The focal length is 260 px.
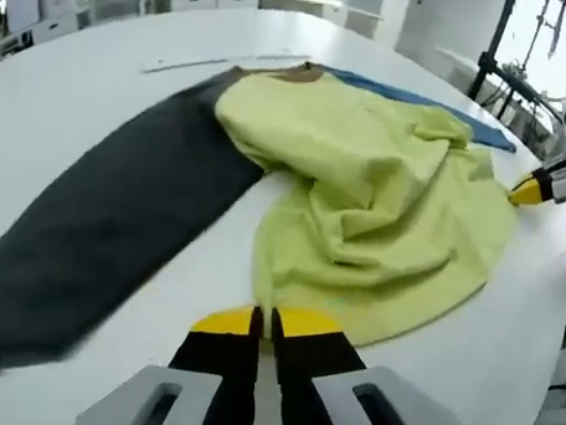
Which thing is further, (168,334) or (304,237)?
(304,237)

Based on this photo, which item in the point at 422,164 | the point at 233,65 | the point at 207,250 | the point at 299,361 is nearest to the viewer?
the point at 299,361

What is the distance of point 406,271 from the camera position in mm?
144

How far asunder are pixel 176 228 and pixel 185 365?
0.309 ft

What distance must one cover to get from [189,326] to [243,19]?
0.77 meters

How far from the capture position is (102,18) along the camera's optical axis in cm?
119.7

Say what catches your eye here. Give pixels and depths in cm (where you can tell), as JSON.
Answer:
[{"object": "counter", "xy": [17, 113]}, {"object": "yellow garment", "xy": [377, 201], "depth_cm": 16.5}]

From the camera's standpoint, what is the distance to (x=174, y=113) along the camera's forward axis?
0.22m

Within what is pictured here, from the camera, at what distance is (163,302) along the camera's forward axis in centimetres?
11.9

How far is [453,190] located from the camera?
21.5 cm

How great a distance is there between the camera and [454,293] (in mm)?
145

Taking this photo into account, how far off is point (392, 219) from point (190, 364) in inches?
5.42

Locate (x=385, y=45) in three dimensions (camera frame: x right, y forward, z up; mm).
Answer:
(1689, 3366, 2612)

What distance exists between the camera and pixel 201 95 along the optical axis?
24.0 cm

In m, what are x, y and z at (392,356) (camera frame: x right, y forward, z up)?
(0.061, 0.120, -0.079)

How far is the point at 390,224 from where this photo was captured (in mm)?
170

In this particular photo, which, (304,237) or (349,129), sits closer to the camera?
(304,237)

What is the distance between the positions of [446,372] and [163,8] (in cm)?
248.9
